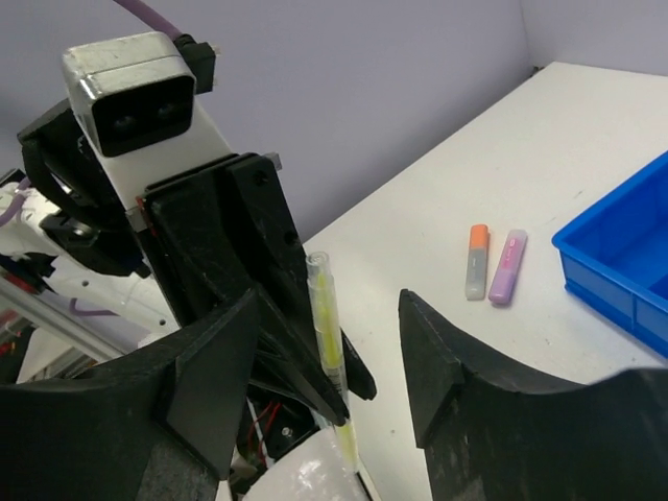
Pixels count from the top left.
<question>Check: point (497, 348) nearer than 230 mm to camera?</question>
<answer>no</answer>
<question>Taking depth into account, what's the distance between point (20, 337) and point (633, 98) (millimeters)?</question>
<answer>1444 mm</answer>
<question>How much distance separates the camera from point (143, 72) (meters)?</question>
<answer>0.156 m</answer>
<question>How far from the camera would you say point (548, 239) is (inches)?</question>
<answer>20.7 in</answer>
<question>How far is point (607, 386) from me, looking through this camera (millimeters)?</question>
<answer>36 mm</answer>
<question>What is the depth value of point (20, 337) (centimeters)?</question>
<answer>106.1 cm</answer>
